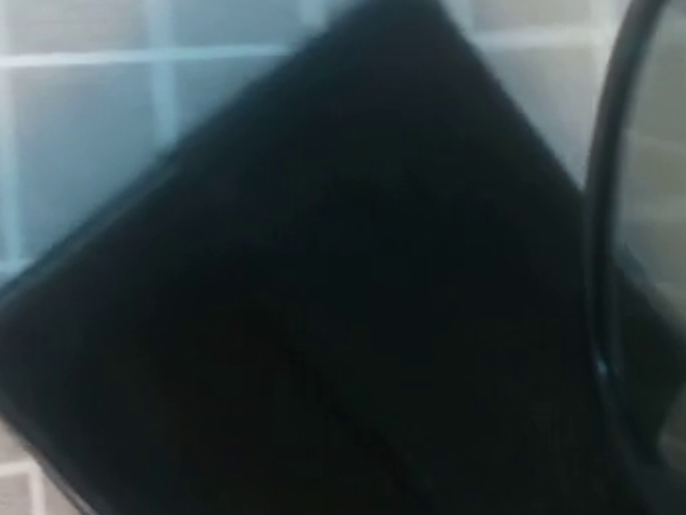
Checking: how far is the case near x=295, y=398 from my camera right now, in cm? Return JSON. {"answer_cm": 27.2}
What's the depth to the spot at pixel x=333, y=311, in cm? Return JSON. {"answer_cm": 27.7}
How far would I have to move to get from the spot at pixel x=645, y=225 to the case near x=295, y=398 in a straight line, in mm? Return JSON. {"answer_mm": 112}
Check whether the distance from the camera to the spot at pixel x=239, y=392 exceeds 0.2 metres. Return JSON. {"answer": true}
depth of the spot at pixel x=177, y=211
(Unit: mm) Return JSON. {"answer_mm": 270}
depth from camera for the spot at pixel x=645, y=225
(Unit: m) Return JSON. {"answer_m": 0.324}
